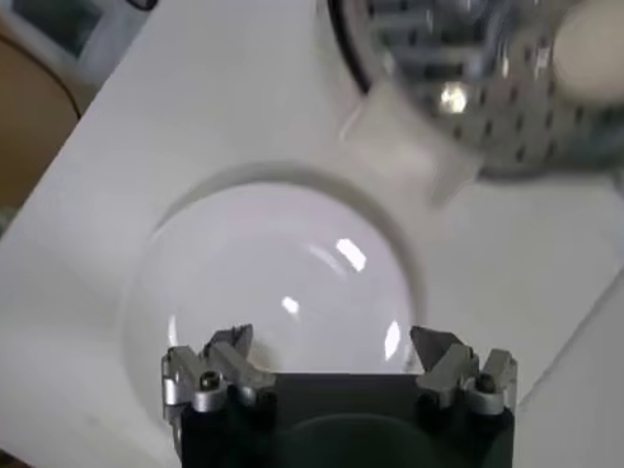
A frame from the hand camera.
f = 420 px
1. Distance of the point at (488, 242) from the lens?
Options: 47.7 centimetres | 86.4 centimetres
47.7 centimetres
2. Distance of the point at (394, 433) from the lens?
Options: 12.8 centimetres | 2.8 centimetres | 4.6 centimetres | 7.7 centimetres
12.8 centimetres
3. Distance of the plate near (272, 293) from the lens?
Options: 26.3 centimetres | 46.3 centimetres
46.3 centimetres
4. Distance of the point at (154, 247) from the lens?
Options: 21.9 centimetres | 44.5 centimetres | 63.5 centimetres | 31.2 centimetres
44.5 centimetres
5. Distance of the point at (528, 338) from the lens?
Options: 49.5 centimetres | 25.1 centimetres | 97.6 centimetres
49.5 centimetres
